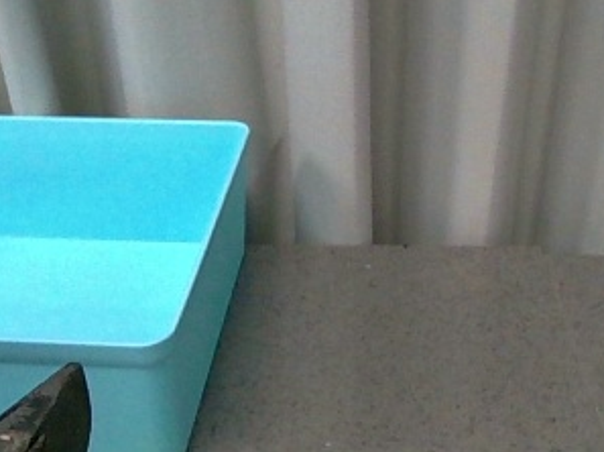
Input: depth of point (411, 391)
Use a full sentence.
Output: Point (411, 391) lies at roughly 48.2 centimeters from the camera.
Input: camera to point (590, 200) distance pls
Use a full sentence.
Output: Seen from the camera, point (590, 200) lies at a depth of 62.7 centimeters.
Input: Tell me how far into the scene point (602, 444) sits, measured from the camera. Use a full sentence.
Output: The range from the camera to point (602, 444) is 44.2 centimeters.
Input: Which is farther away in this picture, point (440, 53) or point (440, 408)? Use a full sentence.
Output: Seen from the camera, of point (440, 53) and point (440, 408) the further one is point (440, 53).
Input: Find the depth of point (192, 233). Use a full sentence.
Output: Point (192, 233) appears at a camera distance of 61.7 centimeters.
